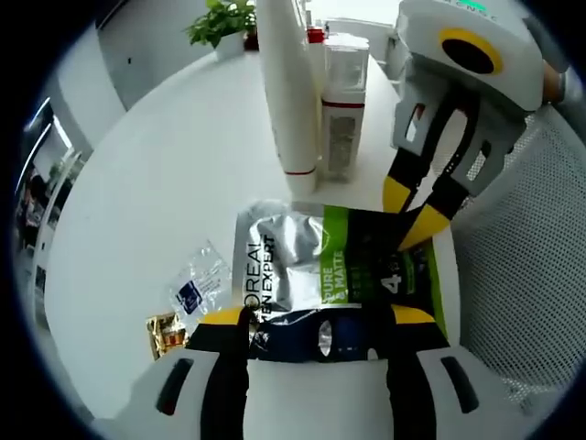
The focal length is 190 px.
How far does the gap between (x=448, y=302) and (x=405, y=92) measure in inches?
6.17

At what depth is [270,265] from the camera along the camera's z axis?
13.4 centimetres

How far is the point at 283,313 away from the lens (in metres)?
0.121

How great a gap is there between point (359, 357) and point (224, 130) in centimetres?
29.8

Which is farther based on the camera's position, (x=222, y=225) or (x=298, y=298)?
(x=222, y=225)

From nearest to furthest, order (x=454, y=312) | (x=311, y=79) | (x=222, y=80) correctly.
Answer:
(x=311, y=79) → (x=454, y=312) → (x=222, y=80)

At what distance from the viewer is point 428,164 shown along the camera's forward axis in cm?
10.2

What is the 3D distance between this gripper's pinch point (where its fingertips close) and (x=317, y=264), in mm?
27

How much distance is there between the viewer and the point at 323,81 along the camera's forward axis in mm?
90

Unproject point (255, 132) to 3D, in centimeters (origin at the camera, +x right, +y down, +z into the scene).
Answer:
(-7.0, -11.9, 22.1)

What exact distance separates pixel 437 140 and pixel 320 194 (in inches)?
4.16

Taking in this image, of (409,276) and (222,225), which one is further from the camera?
(222,225)

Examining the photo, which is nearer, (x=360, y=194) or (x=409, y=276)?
(x=409, y=276)

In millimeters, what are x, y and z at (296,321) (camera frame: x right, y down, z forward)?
(-10, 63, 118)

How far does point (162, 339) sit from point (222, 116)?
310mm

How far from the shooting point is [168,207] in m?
0.174

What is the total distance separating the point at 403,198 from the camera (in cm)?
11.9

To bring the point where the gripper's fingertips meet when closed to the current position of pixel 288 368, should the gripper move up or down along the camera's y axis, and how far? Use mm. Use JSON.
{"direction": "down", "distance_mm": 46}

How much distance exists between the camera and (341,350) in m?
0.107

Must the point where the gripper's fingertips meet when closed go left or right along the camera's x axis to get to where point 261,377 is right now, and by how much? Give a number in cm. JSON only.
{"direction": "left", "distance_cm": 3.2}

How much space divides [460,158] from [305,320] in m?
0.142

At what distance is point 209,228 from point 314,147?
11.5 cm

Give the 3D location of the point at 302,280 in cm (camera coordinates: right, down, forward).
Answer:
(-0.6, 3.8, 13.0)

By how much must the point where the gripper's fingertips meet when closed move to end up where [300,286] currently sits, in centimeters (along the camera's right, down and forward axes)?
(-0.4, -0.9, 0.5)

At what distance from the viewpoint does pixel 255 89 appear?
0.300m

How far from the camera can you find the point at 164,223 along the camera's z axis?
165 mm

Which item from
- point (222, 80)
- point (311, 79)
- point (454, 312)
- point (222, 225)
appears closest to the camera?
point (311, 79)
